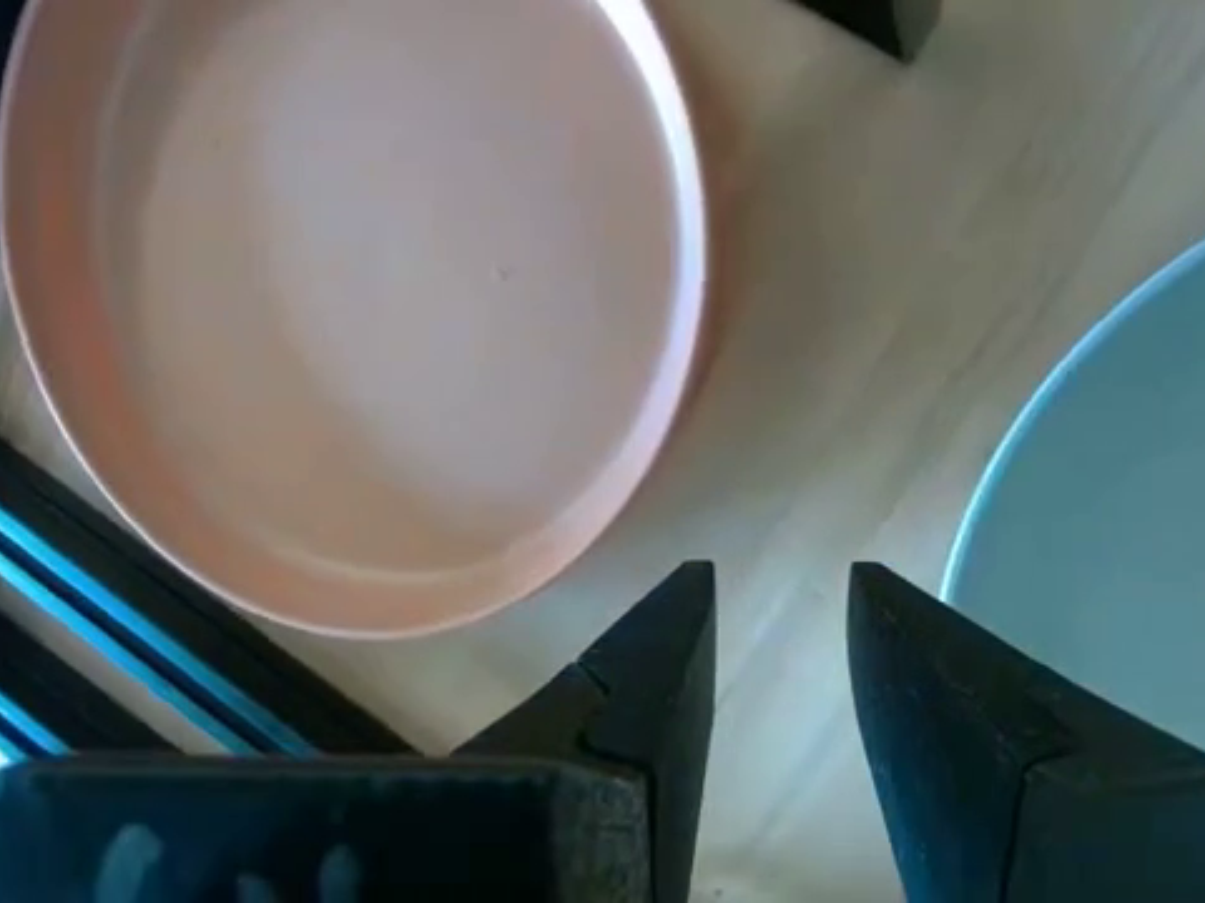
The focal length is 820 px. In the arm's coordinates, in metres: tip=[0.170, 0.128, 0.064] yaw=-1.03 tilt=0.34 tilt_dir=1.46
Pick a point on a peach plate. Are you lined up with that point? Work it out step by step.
Peach plate: at (350, 299)
Going straight down, the gripper lands at: (856, 494)
Offset right in the picture ≈ -0.129 m
Offset up in the picture ≈ 0.046 m
Picture right, in the arm's axes = (cos(yaw), sin(yaw)) = (cos(-1.03), sin(-1.03)) = (0.515, -0.857)
Picture up, in the arm's axes = (-sin(yaw), cos(yaw)) = (0.857, 0.515)
Move = offset right · picture right + offset up · picture up = -0.129 · (0.515, -0.857) + 0.046 · (0.857, 0.515) = (-0.027, 0.134) m
New position = tip + move = (0.170, 0.128) + (-0.027, 0.134) = (0.143, 0.262) m
Length of the move = √((-0.027)² + 0.134²) = 0.137 m
Lined up (within 0.02 m)? 0.137 ≥ 0.02, so no
